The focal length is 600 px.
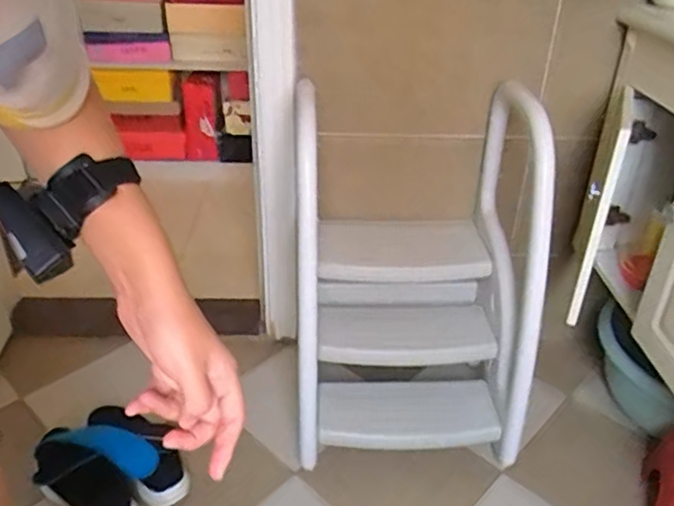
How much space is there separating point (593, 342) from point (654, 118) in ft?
1.682

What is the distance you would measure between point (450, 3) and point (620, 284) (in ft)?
2.204

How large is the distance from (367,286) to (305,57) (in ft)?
1.659

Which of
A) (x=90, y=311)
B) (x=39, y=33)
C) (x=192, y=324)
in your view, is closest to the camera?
(x=39, y=33)

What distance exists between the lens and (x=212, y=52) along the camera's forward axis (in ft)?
6.667

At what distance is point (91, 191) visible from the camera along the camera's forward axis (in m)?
0.420

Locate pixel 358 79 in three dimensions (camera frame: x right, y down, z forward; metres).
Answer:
(0.045, -0.355, 1.233)

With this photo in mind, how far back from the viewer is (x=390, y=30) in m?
1.235

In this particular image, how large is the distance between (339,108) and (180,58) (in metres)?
1.139

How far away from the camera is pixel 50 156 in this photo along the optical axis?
0.438m

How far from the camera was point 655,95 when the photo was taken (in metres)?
1.042

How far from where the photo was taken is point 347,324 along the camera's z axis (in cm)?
130.9

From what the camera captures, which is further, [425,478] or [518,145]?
[425,478]

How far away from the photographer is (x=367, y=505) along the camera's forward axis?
1386mm

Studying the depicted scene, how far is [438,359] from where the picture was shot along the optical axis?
4.022ft

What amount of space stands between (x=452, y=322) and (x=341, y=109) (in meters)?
0.494

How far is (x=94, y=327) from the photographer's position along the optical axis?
1606 mm

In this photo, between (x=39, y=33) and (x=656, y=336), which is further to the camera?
(x=656, y=336)

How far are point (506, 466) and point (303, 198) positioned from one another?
66.5 cm

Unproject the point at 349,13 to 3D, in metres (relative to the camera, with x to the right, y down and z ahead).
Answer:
(0.026, -0.491, 1.233)

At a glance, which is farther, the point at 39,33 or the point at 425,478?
the point at 425,478

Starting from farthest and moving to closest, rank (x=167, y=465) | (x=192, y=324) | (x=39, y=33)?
(x=167, y=465), (x=192, y=324), (x=39, y=33)

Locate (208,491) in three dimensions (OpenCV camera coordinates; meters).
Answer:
(-0.244, 0.452, 1.141)
